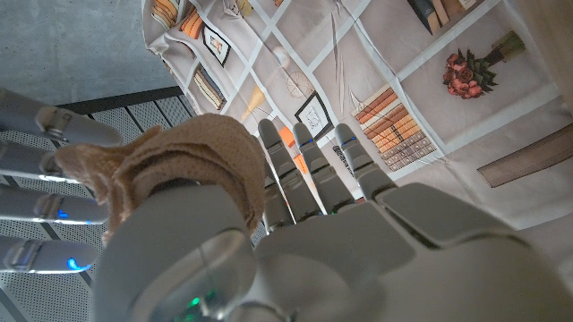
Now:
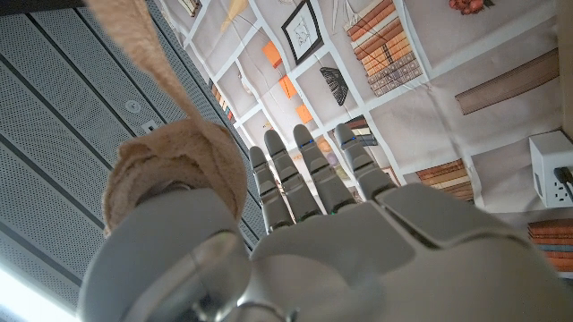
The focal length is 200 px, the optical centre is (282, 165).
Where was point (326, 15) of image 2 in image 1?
[334, 104]
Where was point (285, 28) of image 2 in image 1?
[297, 115]
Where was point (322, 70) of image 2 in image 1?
[335, 148]
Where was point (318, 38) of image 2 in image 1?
[328, 122]
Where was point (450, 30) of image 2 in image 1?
[455, 112]
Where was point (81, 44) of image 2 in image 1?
[124, 133]
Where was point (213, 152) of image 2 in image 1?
moved
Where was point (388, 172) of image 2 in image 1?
hidden
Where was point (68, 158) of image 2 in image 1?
[94, 236]
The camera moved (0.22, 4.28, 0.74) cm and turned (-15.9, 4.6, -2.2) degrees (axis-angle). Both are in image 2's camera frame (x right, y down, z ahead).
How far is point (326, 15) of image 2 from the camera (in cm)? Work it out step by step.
Same point in image 1: (334, 104)
Lens distortion: small, but non-square pixels can throw off triangulation
Depth by eye ≈ 48.0 cm
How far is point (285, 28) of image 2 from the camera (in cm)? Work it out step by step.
Same point in image 1: (297, 115)
Lens distortion: small, but non-square pixels can throw off triangulation
Depth by eye ≈ 54.9 cm
